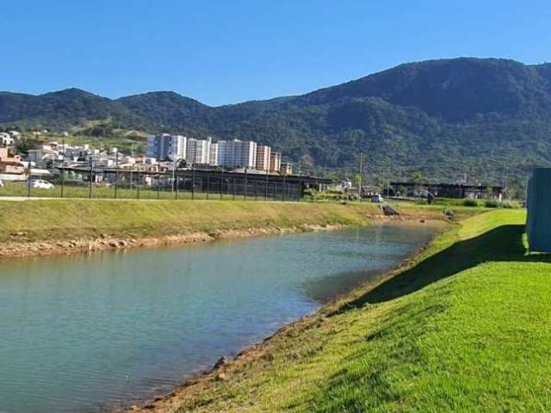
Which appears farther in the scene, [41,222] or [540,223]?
[41,222]

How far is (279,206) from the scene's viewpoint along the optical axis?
232 feet

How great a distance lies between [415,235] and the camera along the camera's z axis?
65.4m

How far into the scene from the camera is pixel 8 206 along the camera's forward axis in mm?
36125

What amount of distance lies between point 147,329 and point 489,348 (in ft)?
36.1

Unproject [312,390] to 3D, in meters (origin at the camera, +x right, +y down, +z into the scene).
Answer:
(0.53, 2.58, 8.98)

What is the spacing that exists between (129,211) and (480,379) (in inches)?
1551

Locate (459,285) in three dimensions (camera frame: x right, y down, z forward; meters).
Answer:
(4.33, 1.86, 15.05)

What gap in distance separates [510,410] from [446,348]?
7.16ft

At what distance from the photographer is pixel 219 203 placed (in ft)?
196

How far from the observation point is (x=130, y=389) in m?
12.7

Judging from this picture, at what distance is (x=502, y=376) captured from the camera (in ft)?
25.5

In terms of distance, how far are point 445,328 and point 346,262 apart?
27.4 metres

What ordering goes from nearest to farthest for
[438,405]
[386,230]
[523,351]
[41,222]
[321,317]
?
[438,405] < [523,351] < [321,317] < [41,222] < [386,230]

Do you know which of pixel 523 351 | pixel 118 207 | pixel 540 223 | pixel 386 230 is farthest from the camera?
pixel 386 230

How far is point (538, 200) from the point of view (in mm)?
23141

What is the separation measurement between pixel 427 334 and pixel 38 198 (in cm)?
3623

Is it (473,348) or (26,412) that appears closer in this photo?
(473,348)

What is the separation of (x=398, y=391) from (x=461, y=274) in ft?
34.9

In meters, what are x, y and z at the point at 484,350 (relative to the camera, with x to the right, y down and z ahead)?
(2.90, 2.01, 8.88)

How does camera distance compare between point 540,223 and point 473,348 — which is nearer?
point 473,348

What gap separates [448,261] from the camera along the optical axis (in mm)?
26375

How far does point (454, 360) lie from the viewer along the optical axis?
8.44m
